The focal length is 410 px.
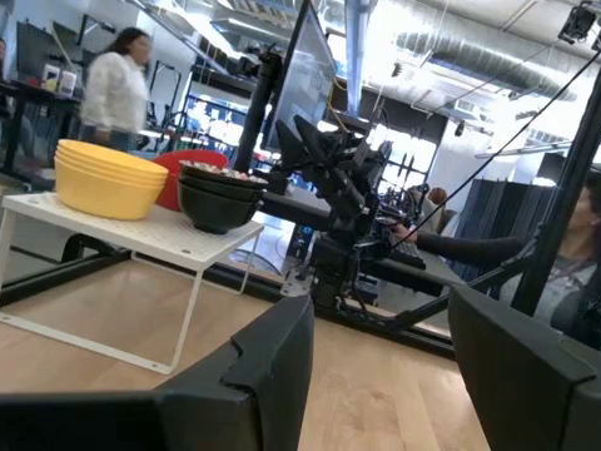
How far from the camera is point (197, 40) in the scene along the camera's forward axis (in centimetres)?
500.6

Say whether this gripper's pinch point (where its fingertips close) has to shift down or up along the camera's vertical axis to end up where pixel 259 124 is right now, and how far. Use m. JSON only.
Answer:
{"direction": "up", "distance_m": 0.307}

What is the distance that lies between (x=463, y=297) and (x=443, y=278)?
3.786 ft

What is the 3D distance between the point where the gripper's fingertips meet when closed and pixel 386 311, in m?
0.810

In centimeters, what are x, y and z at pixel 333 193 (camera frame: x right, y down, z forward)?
(5.6, -5.2, 66.5)

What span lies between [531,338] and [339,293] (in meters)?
0.711

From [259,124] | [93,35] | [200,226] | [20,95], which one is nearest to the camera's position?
[200,226]

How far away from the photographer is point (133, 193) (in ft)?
1.519

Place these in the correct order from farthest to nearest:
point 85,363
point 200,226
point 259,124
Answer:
point 259,124 → point 200,226 → point 85,363

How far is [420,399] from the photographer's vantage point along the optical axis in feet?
1.832

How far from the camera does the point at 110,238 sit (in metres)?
0.439

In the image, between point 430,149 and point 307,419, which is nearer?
point 307,419

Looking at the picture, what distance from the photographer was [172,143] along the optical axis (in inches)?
194.90

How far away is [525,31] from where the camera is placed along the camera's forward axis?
3.687 m

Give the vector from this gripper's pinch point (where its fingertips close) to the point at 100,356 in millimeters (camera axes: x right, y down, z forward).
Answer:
(-235, 121, 350)

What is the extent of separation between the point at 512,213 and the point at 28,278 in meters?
5.191

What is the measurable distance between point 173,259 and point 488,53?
4352 mm

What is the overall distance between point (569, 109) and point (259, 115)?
421.1cm

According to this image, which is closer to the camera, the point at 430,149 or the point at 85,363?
the point at 85,363

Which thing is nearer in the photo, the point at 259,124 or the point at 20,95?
the point at 259,124

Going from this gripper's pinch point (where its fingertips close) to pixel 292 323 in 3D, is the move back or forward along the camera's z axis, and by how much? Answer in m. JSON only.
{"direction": "back", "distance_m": 0.025}

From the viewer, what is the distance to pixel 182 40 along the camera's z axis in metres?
4.921

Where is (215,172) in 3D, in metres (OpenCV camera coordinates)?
(-0.103, -0.066, 0.517)

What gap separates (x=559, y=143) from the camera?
4161 mm

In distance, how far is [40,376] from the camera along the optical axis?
0.402 metres

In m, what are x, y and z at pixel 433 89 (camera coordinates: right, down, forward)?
(1.660, -1.687, 4.903)

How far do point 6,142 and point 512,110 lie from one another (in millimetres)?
5429
